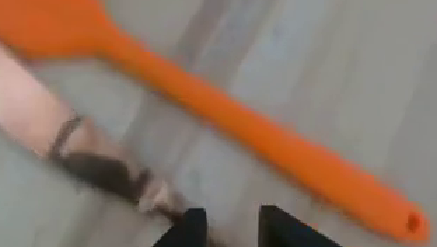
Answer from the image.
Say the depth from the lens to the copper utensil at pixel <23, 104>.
0.144 metres
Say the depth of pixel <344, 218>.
0.172 metres
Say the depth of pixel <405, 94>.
0.190 metres
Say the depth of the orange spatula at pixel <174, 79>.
0.158 metres
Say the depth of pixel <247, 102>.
0.169 metres
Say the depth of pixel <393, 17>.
0.196 metres
